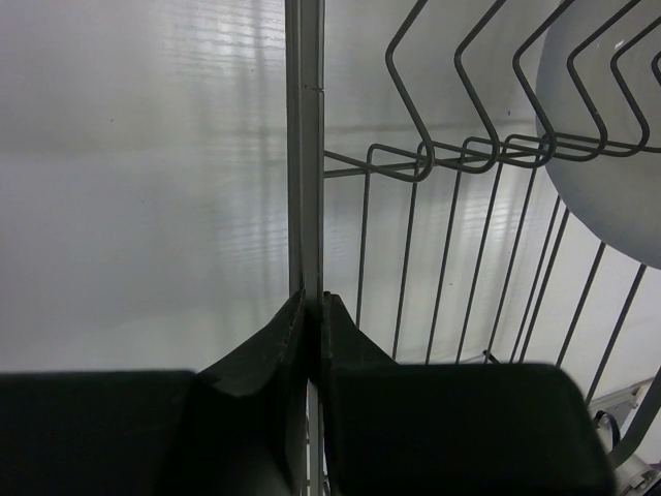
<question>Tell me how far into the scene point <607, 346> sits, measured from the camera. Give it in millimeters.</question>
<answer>I'd estimate 455 mm.</answer>
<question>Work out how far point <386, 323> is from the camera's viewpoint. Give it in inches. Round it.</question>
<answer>The depth is 12 in.</answer>
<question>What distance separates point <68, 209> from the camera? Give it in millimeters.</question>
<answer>I'd estimate 185 mm.</answer>
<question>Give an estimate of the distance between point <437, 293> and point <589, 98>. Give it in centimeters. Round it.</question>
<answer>I'd say 16 cm.</answer>
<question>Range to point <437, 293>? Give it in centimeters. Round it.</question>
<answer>Roughly 31 cm.</answer>
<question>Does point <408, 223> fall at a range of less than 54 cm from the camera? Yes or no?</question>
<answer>Yes.</answer>
